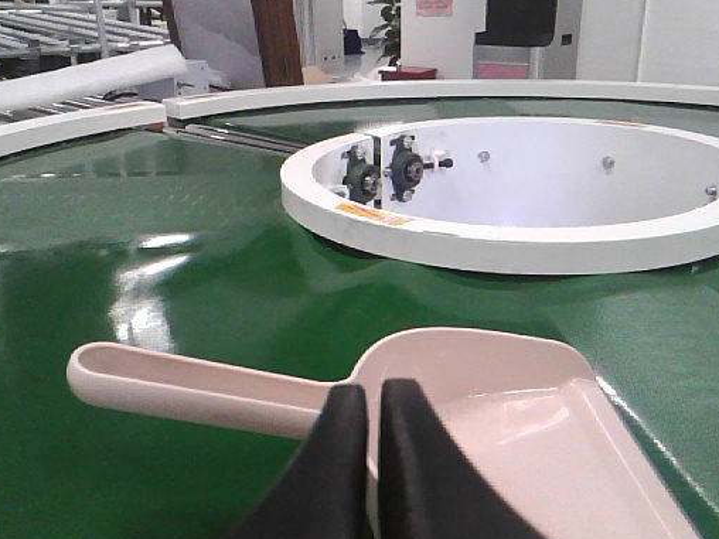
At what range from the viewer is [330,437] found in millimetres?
104

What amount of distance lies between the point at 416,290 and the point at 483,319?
75mm

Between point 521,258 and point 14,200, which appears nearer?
point 521,258

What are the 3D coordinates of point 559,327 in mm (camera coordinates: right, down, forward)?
(154, 45, 536)

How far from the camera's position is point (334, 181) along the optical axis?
0.972 m

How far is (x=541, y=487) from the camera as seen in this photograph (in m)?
0.366

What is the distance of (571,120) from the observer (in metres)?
1.134

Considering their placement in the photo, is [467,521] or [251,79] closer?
[467,521]

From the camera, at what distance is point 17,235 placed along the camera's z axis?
0.765 m

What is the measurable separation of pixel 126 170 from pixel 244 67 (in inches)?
44.93

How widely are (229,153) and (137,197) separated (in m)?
0.274

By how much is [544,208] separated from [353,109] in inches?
21.94

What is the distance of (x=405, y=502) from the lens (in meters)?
0.087

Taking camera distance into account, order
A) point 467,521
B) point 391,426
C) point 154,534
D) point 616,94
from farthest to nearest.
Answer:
point 616,94
point 154,534
point 391,426
point 467,521

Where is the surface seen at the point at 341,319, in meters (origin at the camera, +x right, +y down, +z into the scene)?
(-0.014, 0.040, 0.561)

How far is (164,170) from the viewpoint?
3.380ft

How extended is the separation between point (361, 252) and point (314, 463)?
0.596m

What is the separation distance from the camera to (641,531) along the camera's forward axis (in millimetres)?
336

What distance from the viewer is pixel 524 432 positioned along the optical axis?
409 millimetres

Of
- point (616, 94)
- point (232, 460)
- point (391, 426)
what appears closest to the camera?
point (391, 426)

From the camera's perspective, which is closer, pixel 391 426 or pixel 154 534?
pixel 391 426

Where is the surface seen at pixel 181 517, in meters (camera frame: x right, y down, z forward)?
(-0.089, 0.125, 0.358)

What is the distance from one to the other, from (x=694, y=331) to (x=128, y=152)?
925 millimetres
